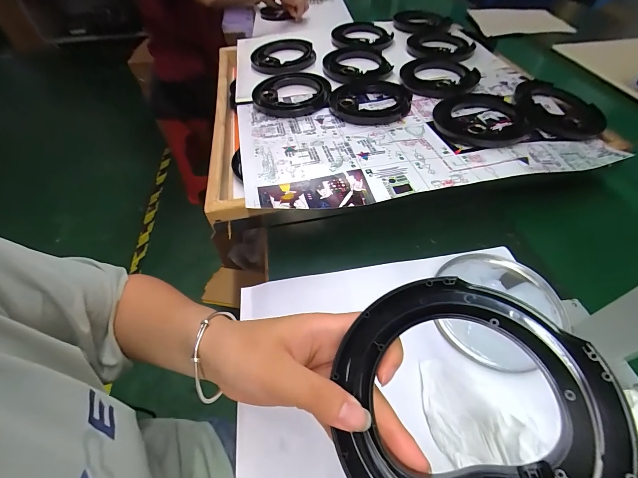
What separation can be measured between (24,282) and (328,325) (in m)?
0.209

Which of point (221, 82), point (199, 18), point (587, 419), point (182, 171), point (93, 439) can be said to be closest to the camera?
point (587, 419)

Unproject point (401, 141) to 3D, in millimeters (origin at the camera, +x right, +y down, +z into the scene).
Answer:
(117, -138, 425)

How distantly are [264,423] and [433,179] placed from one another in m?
0.319

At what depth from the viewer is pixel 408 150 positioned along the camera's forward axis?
0.408 meters

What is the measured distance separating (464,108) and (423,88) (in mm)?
82

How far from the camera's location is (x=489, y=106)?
0.463 meters

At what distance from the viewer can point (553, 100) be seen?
0.490 m

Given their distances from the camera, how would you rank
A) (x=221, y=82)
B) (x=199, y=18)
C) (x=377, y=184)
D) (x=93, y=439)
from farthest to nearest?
(x=199, y=18), (x=221, y=82), (x=377, y=184), (x=93, y=439)

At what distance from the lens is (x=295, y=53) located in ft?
2.063

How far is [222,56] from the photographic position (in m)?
0.706

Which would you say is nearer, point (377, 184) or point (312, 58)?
point (377, 184)

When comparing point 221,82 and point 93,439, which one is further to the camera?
point 221,82

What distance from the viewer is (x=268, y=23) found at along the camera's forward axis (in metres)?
0.944

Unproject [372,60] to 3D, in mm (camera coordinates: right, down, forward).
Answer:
(103, -345, 580)

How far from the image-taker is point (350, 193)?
0.358 meters

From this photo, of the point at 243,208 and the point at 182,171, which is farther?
the point at 182,171

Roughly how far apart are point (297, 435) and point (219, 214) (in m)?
0.257

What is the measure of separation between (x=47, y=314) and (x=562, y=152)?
0.588 metres

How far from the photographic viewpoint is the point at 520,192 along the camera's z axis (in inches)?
17.06

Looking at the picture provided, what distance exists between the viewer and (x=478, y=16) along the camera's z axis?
828mm

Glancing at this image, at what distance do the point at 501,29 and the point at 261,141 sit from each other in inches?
30.16

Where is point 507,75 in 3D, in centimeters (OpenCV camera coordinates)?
(33.9, -29.4, 54.1)
